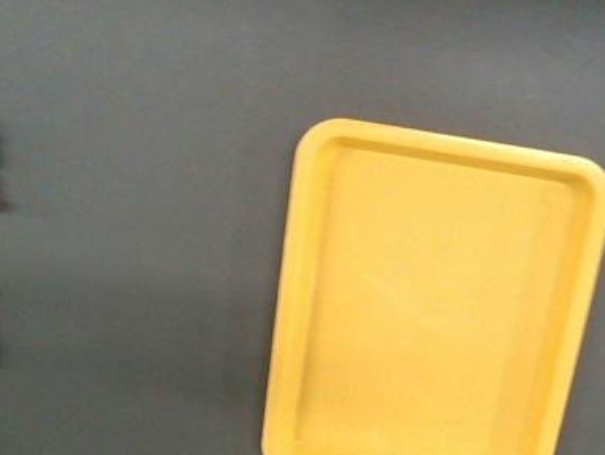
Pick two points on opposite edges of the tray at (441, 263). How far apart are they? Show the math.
Actual size ≈ 26.5 cm
Opposite edges: (279, 294), (580, 342)
Size in pixels = √((580 − 279)² + (342 − 294)²) = 305 px
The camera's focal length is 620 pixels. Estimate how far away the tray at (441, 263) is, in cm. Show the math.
Distance from the camera = focal length × actual size ÷ size in pixels = 620 × 26.5 ÷ 305 = 53.9 cm
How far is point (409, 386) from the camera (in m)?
0.576
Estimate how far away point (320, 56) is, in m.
0.514
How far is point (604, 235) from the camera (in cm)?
50.8
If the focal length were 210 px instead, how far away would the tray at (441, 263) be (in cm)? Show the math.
Distance from the camera = focal length × actual size ÷ size in pixels = 210 × 26.5 ÷ 305 = 18.2 cm
